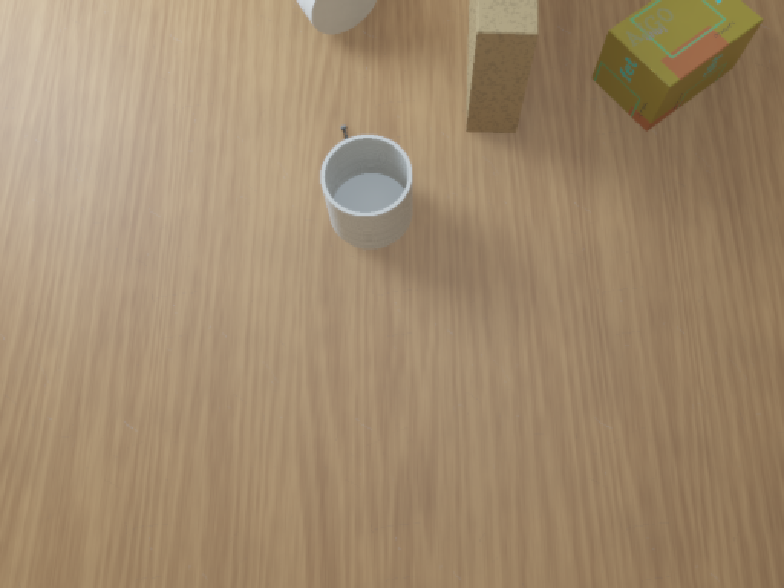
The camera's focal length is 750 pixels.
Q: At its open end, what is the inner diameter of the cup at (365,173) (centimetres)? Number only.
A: 6.0
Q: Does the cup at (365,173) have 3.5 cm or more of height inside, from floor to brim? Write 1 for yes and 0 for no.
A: 1
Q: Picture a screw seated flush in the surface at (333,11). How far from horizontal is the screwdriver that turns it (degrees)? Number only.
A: 0
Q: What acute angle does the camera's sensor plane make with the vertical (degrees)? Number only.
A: 70
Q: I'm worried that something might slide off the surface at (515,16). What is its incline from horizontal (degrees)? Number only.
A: 0
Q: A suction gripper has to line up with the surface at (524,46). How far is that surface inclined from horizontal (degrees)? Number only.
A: 90
